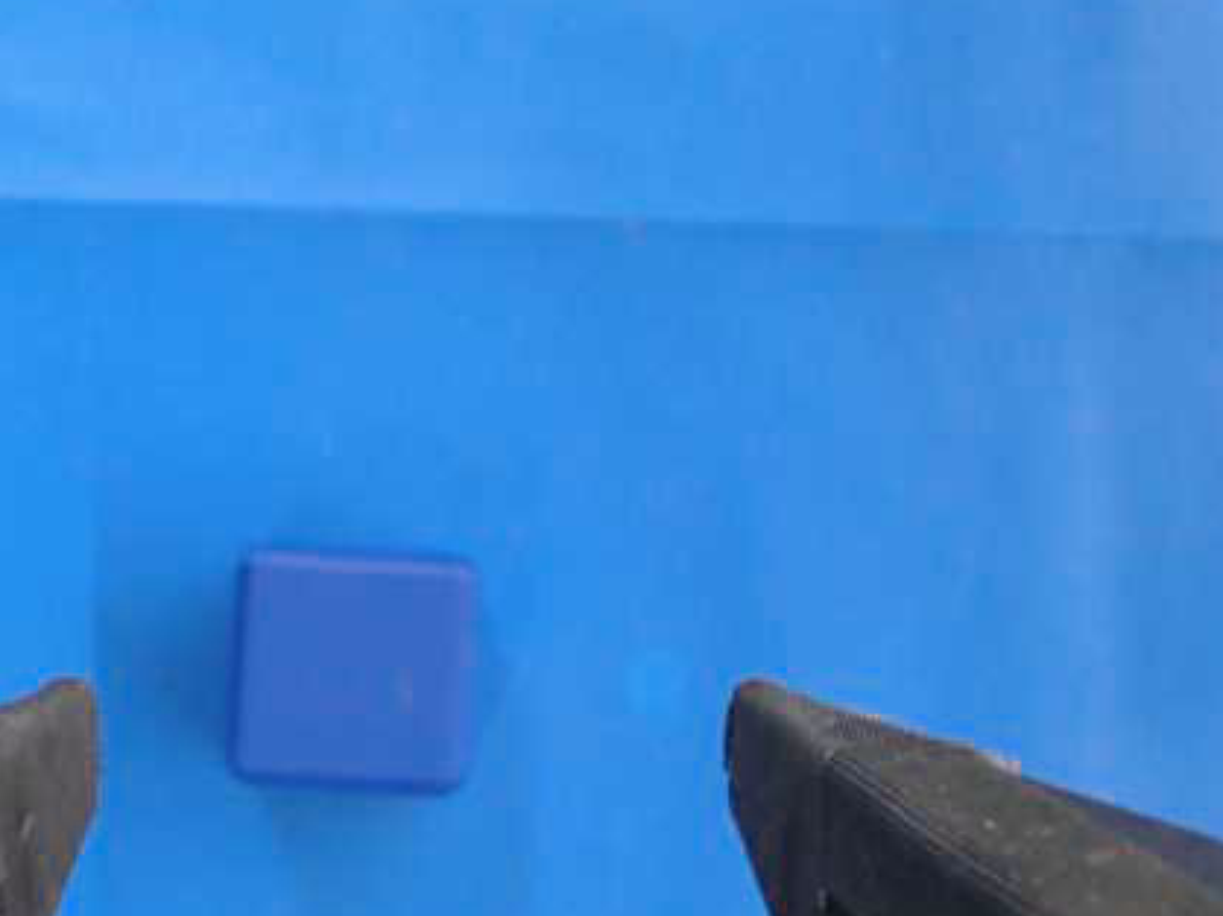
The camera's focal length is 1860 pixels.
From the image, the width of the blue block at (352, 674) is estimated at 4.0 centimeters.
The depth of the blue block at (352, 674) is 31.0 centimeters.
